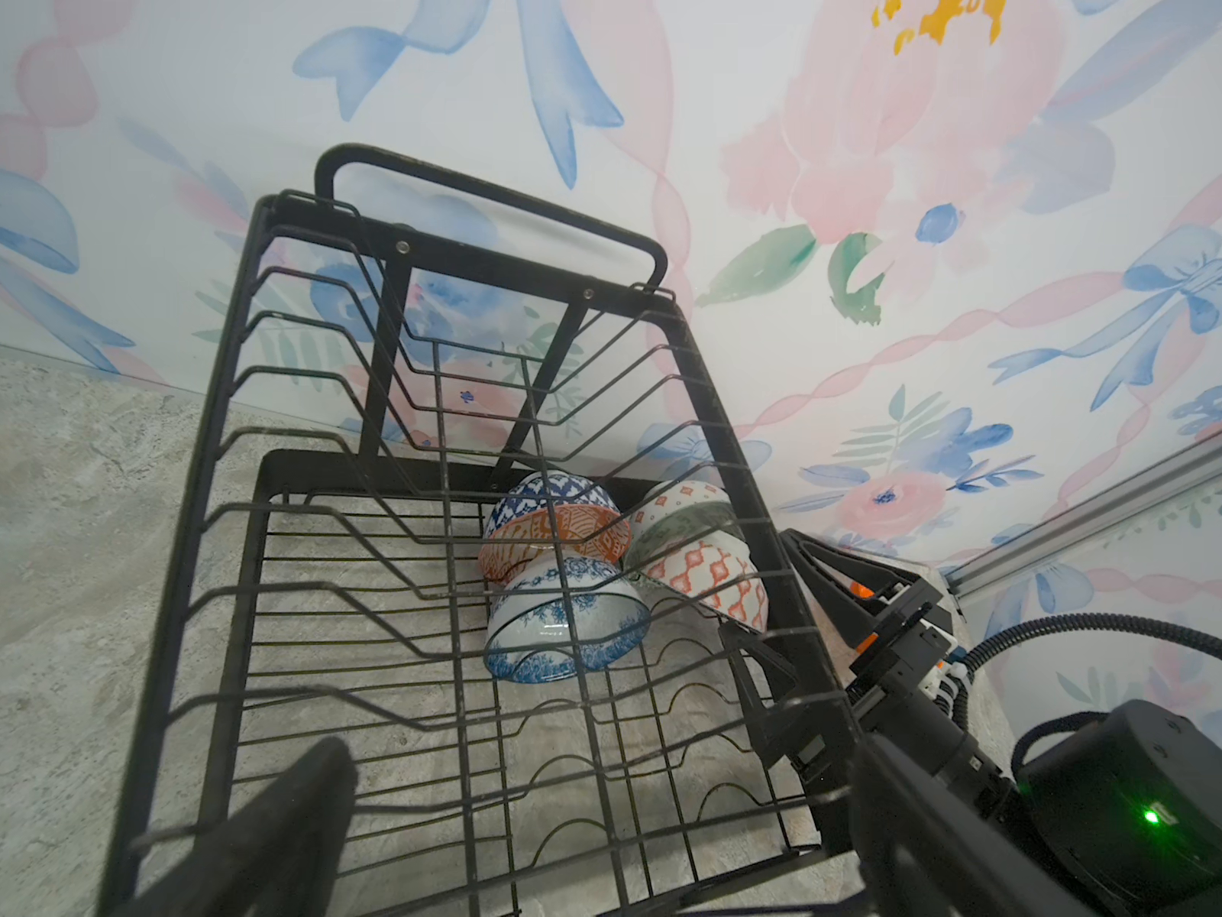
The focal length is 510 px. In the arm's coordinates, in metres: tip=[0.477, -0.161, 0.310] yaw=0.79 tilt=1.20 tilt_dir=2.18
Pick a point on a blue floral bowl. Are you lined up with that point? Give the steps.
Blue floral bowl: at (531, 613)
Where the gripper would land if lowered straight down: (385, 884)
Offset right in the picture ≈ 0.048 m
Offset up in the picture ≈ 0.128 m
Picture right, in the arm's axes = (cos(yaw), sin(yaw)) = (cos(0.79), sin(0.79)) = (0.704, 0.710)
Picture up, in the arm's axes = (-sin(yaw), cos(yaw)) = (-0.710, 0.704)
Move = offset right × picture right + offset up × picture up = 0.048 × (0.704, 0.710) + 0.128 × (-0.710, 0.704) = (-0.057, 0.124) m
Target = tip + move = (0.477, -0.161) + (-0.057, 0.124) = (0.420, -0.037) m
Length of the move = √((-0.057)² + 0.124²) = 0.136 m
Lined up (within 0.02 m)? 0.136 ≥ 0.02, so no
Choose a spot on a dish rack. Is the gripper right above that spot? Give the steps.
Dish rack: at (638, 788)
Where the gripper would land if lowered straight down: (385, 884)
Offset right in the picture ≈ 0.159 m
Offset up in the picture ≈ 0.053 m
Picture right, in the arm's axes = (cos(yaw), sin(yaw)) = (cos(0.79), sin(0.79)) = (0.704, 0.710)
Picture up, in the arm's axes = (-sin(yaw), cos(yaw)) = (-0.710, 0.704)
Move = offset right × picture right + offset up × picture up = 0.159 × (0.704, 0.710) + 0.053 × (-0.710, 0.704) = (0.074, 0.150) m
Target = tip + move = (0.477, -0.161) + (0.074, 0.150) = (0.551, -0.011) m
Length of the move = √(0.074² + 0.150²) = 0.167 m
Lined up (within 0.02 m)? 0.167 ≥ 0.02, so no
